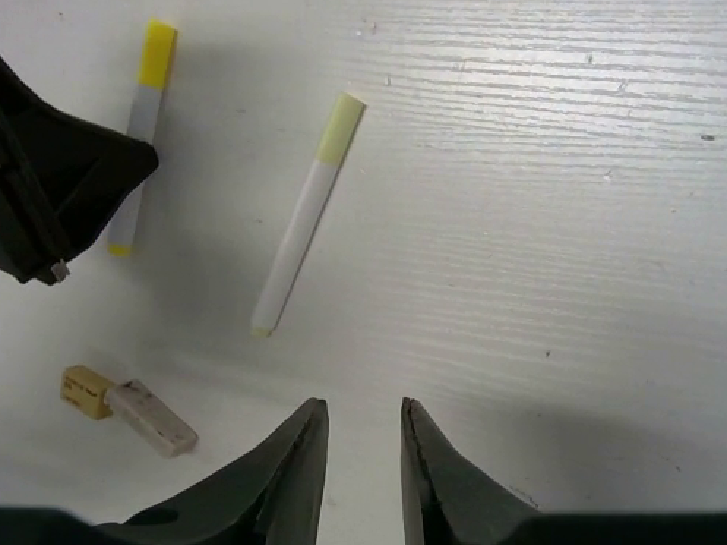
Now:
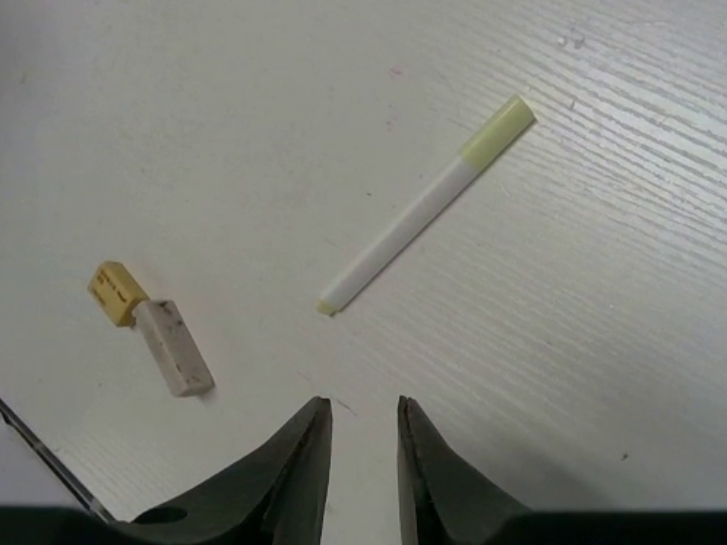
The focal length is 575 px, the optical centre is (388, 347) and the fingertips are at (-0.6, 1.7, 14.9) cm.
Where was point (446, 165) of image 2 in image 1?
[308, 170]
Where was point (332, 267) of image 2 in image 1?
[254, 294]
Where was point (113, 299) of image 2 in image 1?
[85, 398]
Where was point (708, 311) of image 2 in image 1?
[561, 205]
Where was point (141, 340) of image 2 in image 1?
[121, 423]
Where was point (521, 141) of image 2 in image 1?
[361, 127]
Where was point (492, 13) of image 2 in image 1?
[296, 33]
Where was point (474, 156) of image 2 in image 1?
[328, 154]
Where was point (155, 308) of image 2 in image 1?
[122, 390]
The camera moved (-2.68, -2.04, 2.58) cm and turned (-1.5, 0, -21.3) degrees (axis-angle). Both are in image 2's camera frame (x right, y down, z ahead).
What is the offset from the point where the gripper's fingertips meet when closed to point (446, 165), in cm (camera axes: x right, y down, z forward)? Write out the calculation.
In image 1: (308, 170)
Lens distortion: small
Without the rotation = (308, 170) rotated by (1.5, 0, 21.3) degrees = (380, 137)
Shift in x = 380 - 446 = -66 px
Pixels from centre = 380 - 388 = -8 px
Depth = (focal length * move right - pixels from centre * move ahead) / shift = (575 * (-2.68) - (-8) * 2.58) / (-66) = (-1541 - (-20.64)) / (-66) = -1520.36 / (-66) = 23.0 cm
Right of the camera = (x - centre x) * depth / focal length = (446 - 388) * 23.0 / 575 = 2.3 cm
Down from the camera = (y - centre y) * depth / focal length = (165 - 347) * 23.0 / 575 = -7.3 cm
From the fingertips = (right, down, depth) - fingertips = (2.3, -7.3, 23.0) - (-0.6, 1.7, 14.9) = (2.9, -9.0, 8.1) cm
Between the fingers? no
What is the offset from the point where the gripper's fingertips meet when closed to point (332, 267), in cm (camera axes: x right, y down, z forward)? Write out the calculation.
In image 1: (254, 294)
Lens distortion: small
Without the rotation = (254, 294) rotated by (1.5, 0, 21.3) degrees = (285, 234)
Shift in x = 285 - 332 = -47 px
Pixels from centre = 285 - 388 = -103 px
Depth = (focal length * move right - pixels from centre * move ahead) / shift = (575 * (-2.68) - (-103) * 2.58) / (-47) = (-1541 - (-265.74)) / (-47) = -1275.26 / (-47) = 27.1 cm
Right of the camera = (x - centre x) * depth / focal length = (332 - 388) * 27.1 / 575 = -2.6 cm
Down from the camera = (y - centre y) * depth / focal length = (267 - 347) * 27.1 / 575 = -3.8 cm
From the fingertips = (right, down, depth) - fingertips = (-2.6, -3.8, 27.1) - (-0.6, 1.7, 14.9) = (-2.0, -5.5, 12.2) cm
Between the fingers? no
